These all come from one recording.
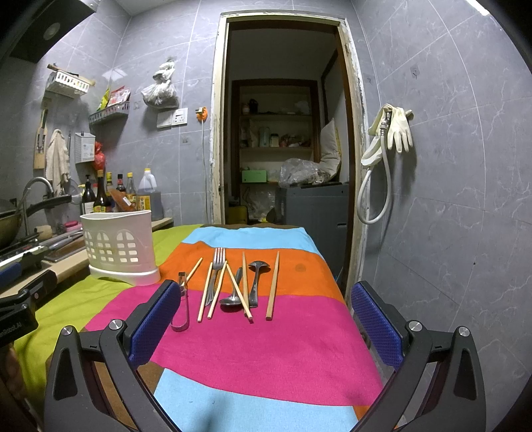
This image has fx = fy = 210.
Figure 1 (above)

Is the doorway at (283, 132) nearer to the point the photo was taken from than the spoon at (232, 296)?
no

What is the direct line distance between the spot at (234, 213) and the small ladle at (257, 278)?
approximately 1.608 meters

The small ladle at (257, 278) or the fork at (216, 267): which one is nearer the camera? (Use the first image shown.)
the small ladle

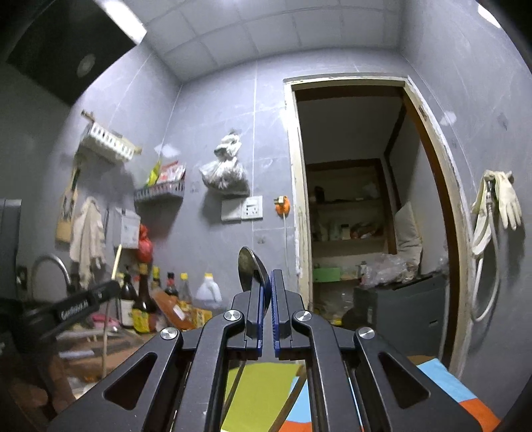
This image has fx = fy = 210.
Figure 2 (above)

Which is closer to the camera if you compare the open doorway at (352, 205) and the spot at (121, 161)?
the spot at (121, 161)

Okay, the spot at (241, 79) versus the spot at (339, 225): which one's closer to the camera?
the spot at (241, 79)

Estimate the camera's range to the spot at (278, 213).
approximately 0.753 meters

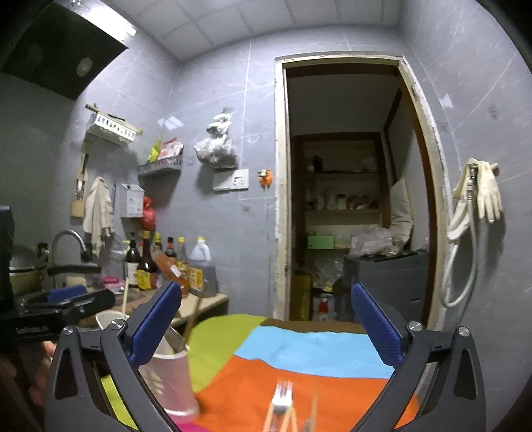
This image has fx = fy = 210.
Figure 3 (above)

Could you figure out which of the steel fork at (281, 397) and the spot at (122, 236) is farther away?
the spot at (122, 236)

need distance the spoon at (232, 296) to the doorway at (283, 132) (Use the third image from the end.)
approximately 2.134 meters

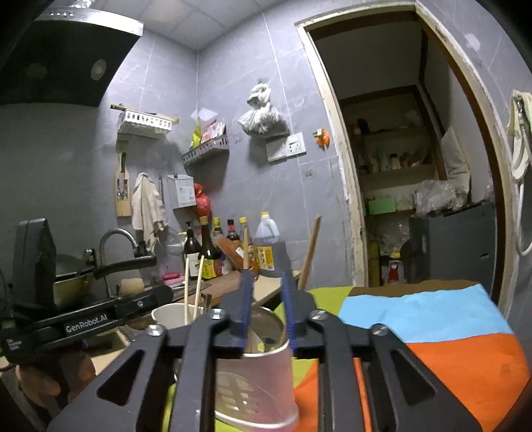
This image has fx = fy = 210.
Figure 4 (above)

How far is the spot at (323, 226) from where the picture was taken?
approximately 0.746 meters

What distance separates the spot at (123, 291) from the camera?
approximately 0.597 meters

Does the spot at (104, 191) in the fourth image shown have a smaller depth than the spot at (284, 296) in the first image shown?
no

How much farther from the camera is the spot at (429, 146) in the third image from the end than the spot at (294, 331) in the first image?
0.496 meters

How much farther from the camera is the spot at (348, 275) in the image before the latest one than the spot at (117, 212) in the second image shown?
0.576 meters

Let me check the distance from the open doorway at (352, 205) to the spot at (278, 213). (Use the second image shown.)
approximately 1.479 meters

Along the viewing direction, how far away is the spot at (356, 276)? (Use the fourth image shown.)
approximately 0.691 meters

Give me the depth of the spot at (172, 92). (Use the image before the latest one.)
approximately 1.104 meters

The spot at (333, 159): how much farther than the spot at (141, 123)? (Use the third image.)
approximately 1.102 meters

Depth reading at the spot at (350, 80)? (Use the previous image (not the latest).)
approximately 1.135 meters

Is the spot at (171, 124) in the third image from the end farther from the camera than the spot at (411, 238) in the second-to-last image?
no

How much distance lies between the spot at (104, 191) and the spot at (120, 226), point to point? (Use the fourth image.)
approximately 0.162 meters

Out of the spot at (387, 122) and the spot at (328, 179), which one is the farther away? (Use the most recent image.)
the spot at (387, 122)

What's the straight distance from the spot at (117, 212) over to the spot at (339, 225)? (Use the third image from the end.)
approximately 1.847 meters

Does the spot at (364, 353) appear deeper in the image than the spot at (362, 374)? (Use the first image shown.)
yes

